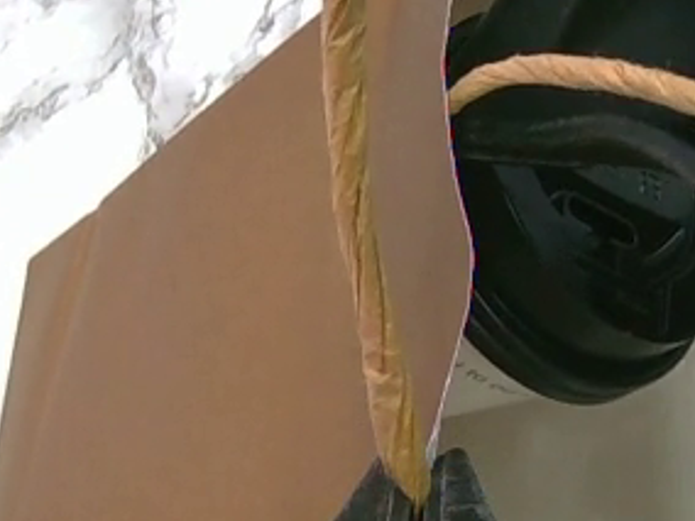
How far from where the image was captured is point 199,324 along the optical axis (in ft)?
0.67

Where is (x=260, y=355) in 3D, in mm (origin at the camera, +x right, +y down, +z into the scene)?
(-16, 18, 178)

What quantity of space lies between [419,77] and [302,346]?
49 millimetres

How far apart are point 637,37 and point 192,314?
0.11 metres

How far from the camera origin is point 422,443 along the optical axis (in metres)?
0.12

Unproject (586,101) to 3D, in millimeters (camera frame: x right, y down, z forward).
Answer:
(35, -23, 140)

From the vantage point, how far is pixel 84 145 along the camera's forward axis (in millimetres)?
495

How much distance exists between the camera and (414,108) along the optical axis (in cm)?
16.0

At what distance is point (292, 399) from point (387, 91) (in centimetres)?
5.5

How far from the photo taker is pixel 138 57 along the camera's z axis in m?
0.52

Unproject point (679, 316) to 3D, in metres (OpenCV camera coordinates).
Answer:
(0.071, 0.012, 0.200)

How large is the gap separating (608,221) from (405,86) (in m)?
0.06

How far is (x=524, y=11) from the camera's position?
0.540 ft

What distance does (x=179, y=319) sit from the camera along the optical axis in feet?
0.69

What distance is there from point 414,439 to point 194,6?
44.2cm

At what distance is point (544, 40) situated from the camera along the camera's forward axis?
15.8cm

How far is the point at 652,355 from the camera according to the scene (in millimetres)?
200

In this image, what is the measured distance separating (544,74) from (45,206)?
0.38m
